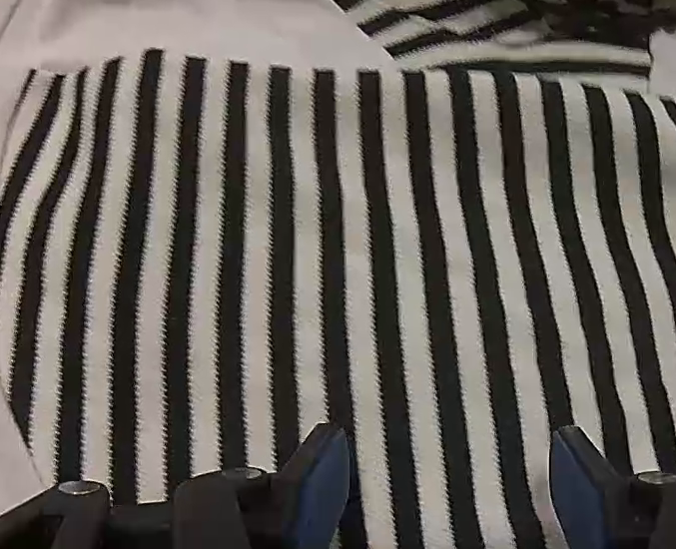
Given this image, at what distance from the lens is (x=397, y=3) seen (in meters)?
0.279

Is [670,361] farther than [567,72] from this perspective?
No

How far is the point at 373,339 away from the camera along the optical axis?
0.220 metres

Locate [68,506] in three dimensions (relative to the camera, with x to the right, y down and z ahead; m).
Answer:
(-0.037, 0.030, 0.092)

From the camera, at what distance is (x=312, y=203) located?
9.43 inches

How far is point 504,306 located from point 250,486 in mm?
137

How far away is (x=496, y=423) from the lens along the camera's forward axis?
20.7 cm

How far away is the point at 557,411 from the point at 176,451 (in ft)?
0.358

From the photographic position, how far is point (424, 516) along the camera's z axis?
0.195 metres

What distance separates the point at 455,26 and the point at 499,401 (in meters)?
0.150

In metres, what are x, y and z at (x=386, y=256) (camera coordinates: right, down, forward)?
(0.015, -0.006, 0.232)

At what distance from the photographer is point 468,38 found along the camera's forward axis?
277 mm

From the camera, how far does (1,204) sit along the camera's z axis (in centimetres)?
23.3

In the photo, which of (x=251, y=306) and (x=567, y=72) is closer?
(x=251, y=306)

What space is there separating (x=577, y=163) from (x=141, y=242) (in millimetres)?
144

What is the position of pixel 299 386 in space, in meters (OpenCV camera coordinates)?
(-0.011, 0.032, 0.213)

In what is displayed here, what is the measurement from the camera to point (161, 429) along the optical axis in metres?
0.204

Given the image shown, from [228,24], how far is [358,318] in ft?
0.452

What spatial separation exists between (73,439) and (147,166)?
3.64 inches

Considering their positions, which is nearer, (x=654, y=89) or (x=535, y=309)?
(x=535, y=309)

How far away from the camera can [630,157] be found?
235 mm
